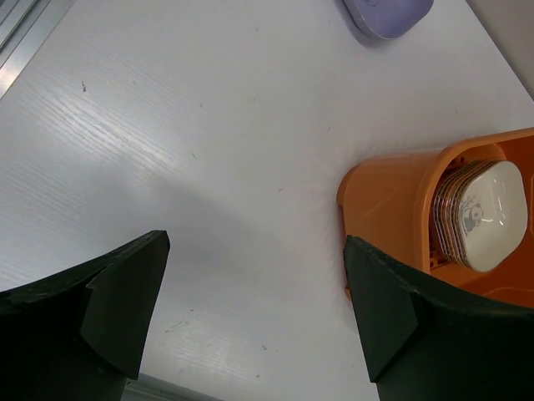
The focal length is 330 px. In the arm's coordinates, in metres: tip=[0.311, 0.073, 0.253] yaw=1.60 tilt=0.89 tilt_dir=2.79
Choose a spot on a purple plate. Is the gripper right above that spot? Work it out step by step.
Purple plate: pixel (388, 12)
Spot straight below the gripper: (173, 202)
Offset right in the picture: about 0.288 m
Offset up in the picture: about 0.257 m
Picture right, in the arm's axes = (cos(yaw), sin(yaw)) = (cos(1.60), sin(1.60)) = (-0.029, 1.000)
Picture up, in the arm's axes = (-sin(yaw), cos(yaw)) = (-1.000, -0.029)
Move = offset right * picture right + offset up * picture up = 0.288 * (-0.029, 1.000) + 0.257 * (-1.000, -0.029) = (-0.265, 0.281) m
Target = tip + move = (0.311, 0.073) + (-0.265, 0.281) = (0.046, 0.354) m
Length of the move = sqrt((-0.265)^2 + 0.281^2) = 0.386 m
Lined up (within 0.02 m)? 0.386 >= 0.02, so no
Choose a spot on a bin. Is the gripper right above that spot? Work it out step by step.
Bin: pixel (392, 200)
Spot straight below the gripper: (173, 202)
Offset right in the picture: about 0.206 m
Offset up in the picture: about 0.005 m
Picture right, in the arm's axes = (cos(yaw), sin(yaw)) = (cos(1.60), sin(1.60)) = (-0.029, 1.000)
Picture up, in the arm's axes = (-sin(yaw), cos(yaw)) = (-1.000, -0.029)
Move = offset right * picture right + offset up * picture up = 0.206 * (-0.029, 1.000) + 0.005 * (-1.000, -0.029) = (-0.011, 0.206) m
Target = tip + move = (0.311, 0.073) + (-0.011, 0.206) = (0.300, 0.279) m
Length of the move = sqrt((-0.011)^2 + 0.206^2) = 0.206 m
Lined up (within 0.02 m)? 0.206 >= 0.02, so no
